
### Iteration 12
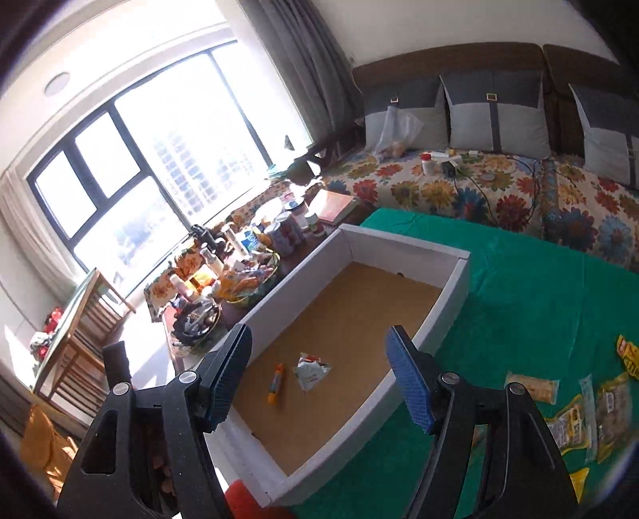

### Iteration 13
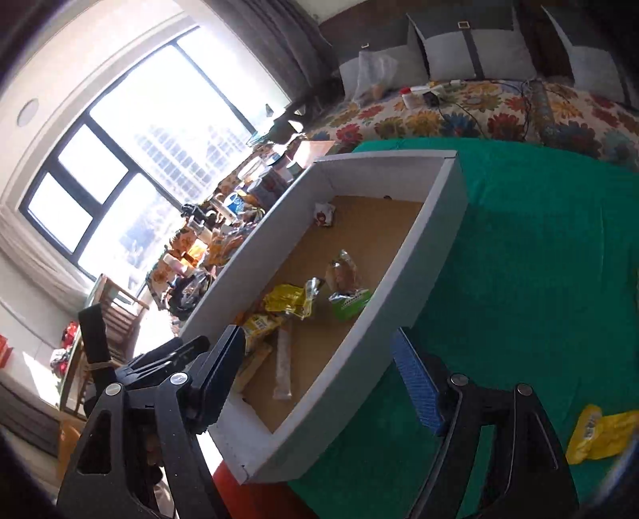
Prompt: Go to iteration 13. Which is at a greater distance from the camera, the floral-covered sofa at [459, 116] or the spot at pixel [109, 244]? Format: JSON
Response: {"result": "spot at pixel [109, 244]"}

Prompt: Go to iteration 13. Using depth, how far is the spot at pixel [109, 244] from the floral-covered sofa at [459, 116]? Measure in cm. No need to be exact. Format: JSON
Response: {"result_cm": 321}

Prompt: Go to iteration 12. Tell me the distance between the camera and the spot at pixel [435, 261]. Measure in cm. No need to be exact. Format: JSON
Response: {"result_cm": 42}

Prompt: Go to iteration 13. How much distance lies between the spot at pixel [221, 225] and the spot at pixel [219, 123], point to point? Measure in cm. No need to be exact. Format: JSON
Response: {"result_cm": 228}

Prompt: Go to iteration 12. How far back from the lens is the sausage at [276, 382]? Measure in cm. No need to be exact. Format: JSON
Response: {"result_cm": 44}

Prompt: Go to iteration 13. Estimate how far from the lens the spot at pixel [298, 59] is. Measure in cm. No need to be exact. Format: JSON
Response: {"result_cm": 127}

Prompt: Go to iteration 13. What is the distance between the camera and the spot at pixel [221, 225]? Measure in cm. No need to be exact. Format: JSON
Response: {"result_cm": 106}

